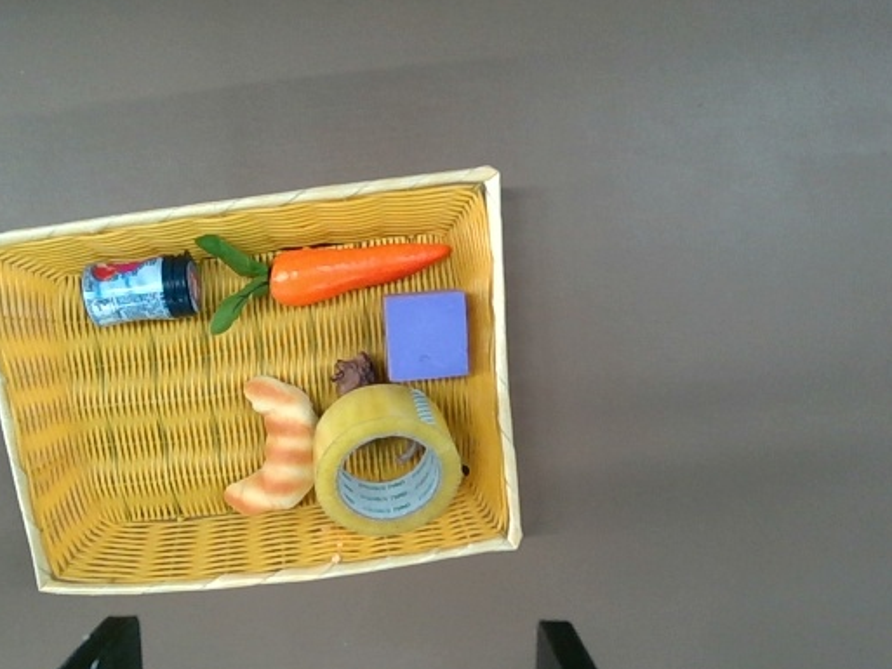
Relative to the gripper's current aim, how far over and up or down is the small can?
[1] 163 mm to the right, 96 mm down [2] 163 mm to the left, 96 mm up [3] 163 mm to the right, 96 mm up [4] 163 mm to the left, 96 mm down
2

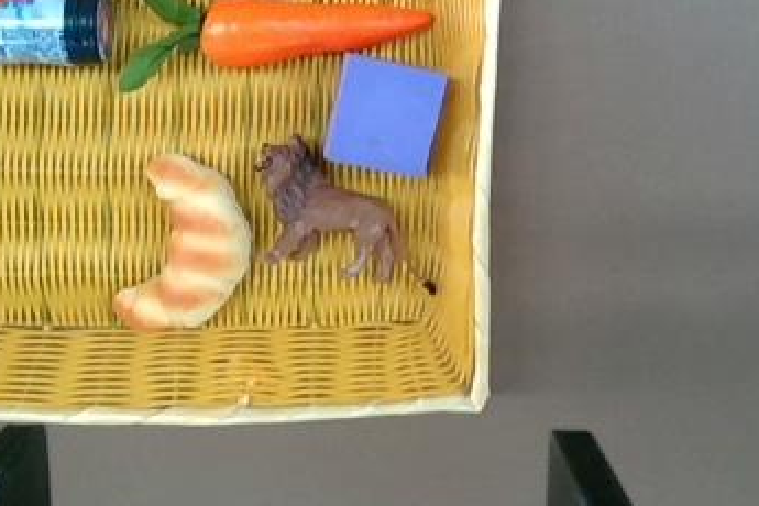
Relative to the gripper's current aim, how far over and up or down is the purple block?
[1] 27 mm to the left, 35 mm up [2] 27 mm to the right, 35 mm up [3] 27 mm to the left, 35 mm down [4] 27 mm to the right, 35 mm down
2

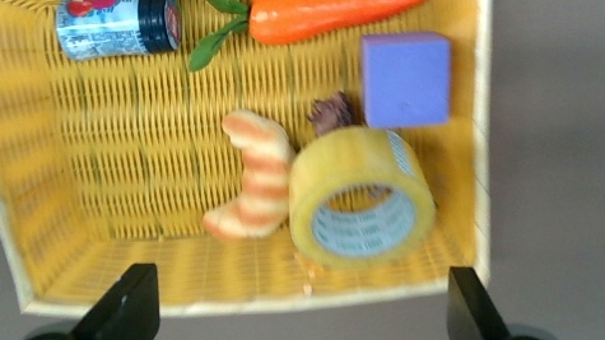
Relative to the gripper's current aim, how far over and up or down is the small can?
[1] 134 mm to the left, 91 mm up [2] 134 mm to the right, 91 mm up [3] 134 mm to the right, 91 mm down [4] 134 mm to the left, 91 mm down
1

